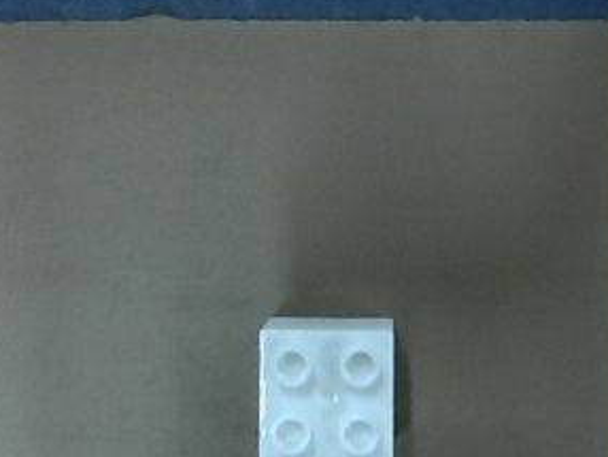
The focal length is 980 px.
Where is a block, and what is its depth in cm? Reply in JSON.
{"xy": [324, 366], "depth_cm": 23.8}
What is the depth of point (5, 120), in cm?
25.1
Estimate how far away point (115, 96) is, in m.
0.251
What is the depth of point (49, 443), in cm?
25.7
